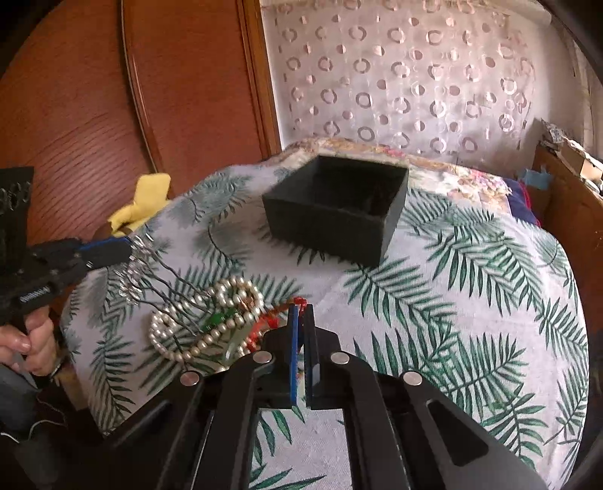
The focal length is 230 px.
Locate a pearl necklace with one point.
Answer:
[226,302]

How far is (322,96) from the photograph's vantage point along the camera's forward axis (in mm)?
1783

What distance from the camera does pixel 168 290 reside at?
0.231 meters

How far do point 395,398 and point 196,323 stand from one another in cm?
18.6

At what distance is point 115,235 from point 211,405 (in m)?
0.665

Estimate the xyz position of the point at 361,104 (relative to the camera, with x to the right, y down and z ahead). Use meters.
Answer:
(0.535, -1.307, 1.677)

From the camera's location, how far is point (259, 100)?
3.766ft

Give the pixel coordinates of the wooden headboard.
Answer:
(94, 132)

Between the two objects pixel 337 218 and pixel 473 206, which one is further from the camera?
pixel 473 206

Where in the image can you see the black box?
(339, 211)

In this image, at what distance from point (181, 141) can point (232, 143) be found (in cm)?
33.9

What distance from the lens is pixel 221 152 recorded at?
42.13 inches

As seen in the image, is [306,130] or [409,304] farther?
[306,130]

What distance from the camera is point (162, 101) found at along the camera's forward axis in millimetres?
674

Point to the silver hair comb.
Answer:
(132, 275)

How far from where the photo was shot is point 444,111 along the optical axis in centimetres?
135.1

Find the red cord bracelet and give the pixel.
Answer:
[271,320]

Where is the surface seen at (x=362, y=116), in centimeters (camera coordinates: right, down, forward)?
(55.0, -122.3, 175.0)

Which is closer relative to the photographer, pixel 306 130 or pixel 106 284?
pixel 106 284

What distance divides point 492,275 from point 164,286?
0.364 m

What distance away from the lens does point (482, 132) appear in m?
1.258

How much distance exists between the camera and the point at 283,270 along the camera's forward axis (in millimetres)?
231
